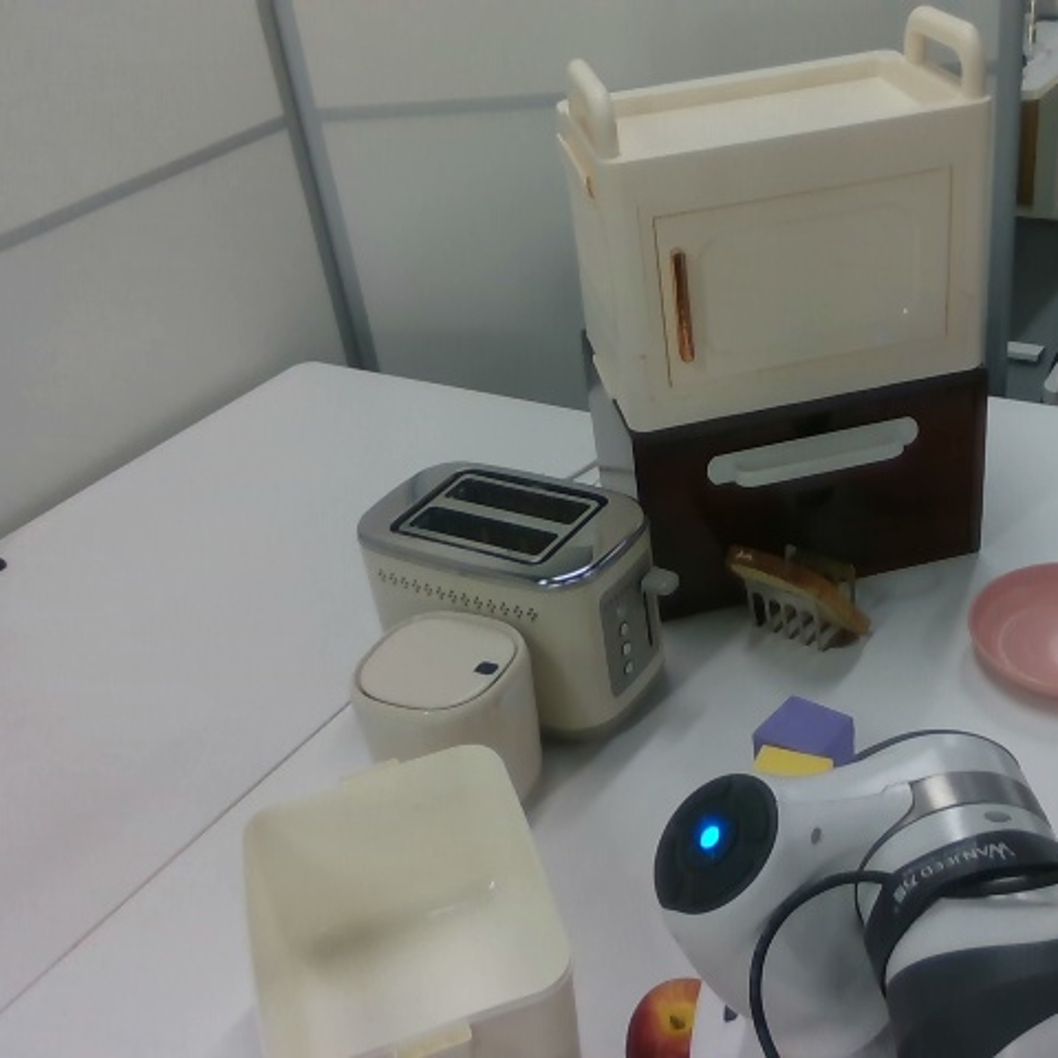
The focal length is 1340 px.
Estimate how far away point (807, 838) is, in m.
0.582
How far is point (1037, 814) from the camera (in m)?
0.595
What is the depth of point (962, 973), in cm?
52.8
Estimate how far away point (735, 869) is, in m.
0.575
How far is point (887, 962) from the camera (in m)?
0.569
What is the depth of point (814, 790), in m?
0.599
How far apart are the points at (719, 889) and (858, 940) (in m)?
0.078
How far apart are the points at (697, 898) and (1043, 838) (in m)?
0.151
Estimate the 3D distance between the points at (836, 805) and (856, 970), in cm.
8.3
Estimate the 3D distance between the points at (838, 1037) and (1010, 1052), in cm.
13.3
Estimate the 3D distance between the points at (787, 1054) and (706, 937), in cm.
10.5
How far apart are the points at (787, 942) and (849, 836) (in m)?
0.053
